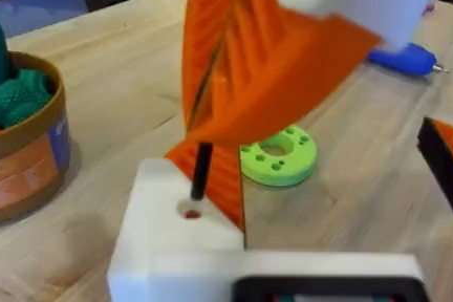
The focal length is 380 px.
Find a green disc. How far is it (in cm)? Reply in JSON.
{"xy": [274, 170], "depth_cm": 37.6}
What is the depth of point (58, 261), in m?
0.30
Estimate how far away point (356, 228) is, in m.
0.35
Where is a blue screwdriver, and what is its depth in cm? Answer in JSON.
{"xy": [414, 62], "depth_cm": 56.1}
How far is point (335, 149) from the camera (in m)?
0.44
